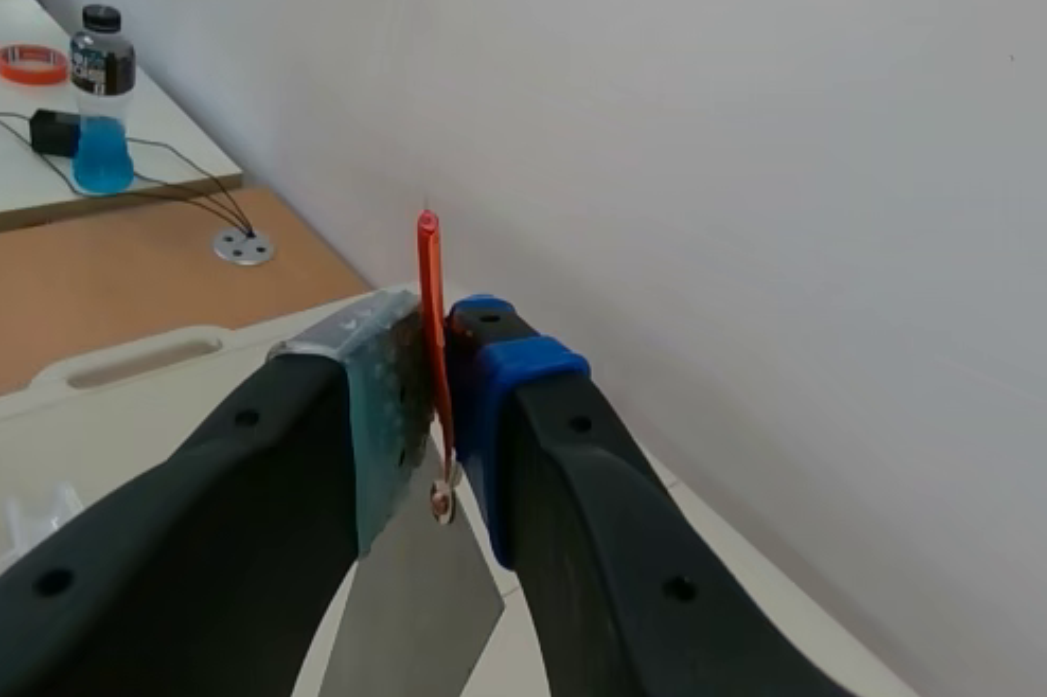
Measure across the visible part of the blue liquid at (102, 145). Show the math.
True size ≈ 9.2 cm
Endpoints: (102, 117), (102, 193)
Size in pixels = 193 − 117 = 76 px
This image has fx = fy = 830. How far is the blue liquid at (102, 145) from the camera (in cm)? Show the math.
Distance = focal length × true size / size in pixels = 830 × 9.2 / 76 = 100.5 cm
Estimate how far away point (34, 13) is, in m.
1.326
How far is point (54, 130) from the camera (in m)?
1.025
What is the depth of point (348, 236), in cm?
104.0
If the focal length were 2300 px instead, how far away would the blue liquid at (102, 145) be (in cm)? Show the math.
Distance = focal length × true size / size in pixels = 2300 × 9.2 / 76 = 278.4 cm
